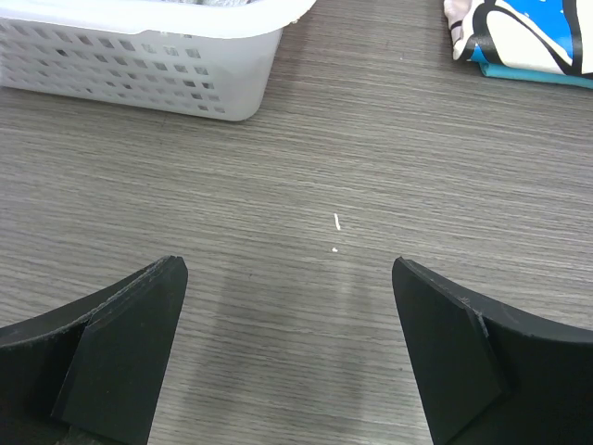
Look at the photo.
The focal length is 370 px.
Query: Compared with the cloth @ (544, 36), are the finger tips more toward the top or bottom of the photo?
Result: bottom
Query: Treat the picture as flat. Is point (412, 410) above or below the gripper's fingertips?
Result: below
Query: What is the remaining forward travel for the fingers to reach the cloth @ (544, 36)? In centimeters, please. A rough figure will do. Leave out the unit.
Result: 16
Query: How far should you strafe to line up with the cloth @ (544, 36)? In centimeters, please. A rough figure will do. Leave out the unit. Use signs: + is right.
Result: 16
